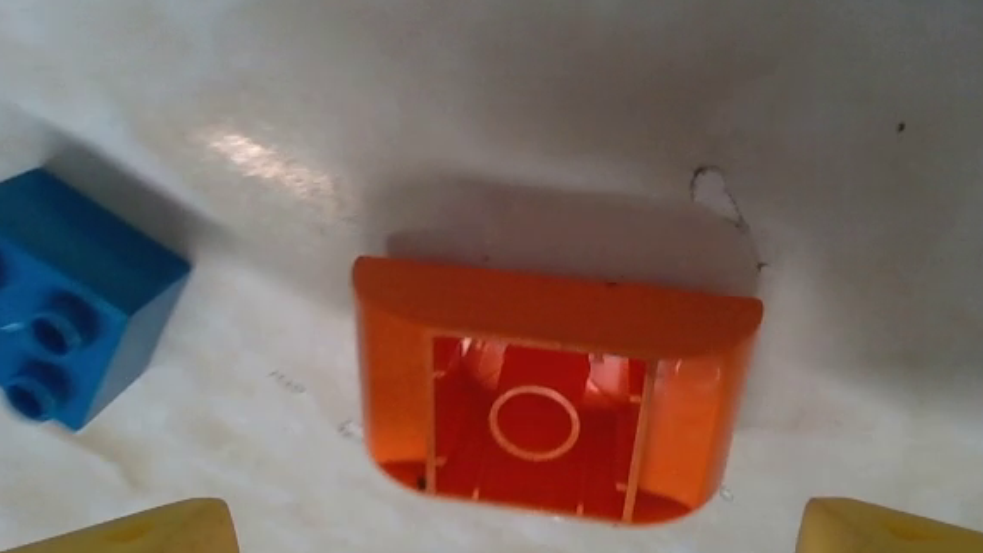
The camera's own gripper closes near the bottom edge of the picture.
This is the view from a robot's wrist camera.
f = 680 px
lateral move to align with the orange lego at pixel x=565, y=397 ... right by 0.3 inches
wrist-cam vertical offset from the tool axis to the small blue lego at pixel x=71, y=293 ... up by 1.0 inches
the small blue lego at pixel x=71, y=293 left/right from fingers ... left by 2.7 inches
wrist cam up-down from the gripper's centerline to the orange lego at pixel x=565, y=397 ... up by 0.6 inches
